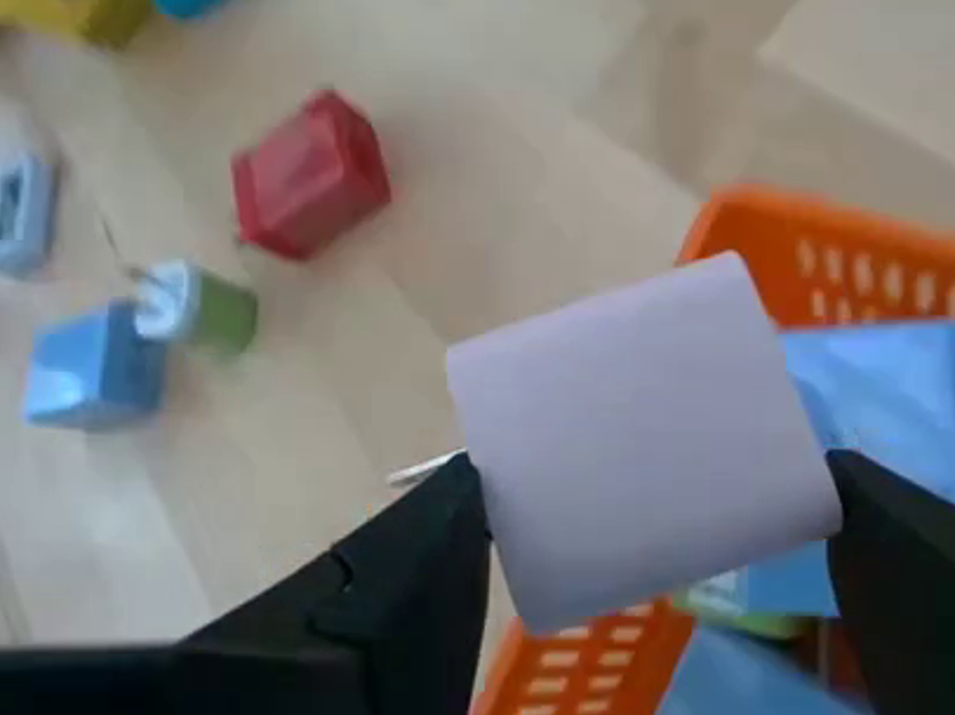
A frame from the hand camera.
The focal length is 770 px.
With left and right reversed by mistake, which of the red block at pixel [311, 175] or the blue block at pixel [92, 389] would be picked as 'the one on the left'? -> the red block
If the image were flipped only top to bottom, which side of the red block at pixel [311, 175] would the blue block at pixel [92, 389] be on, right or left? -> left
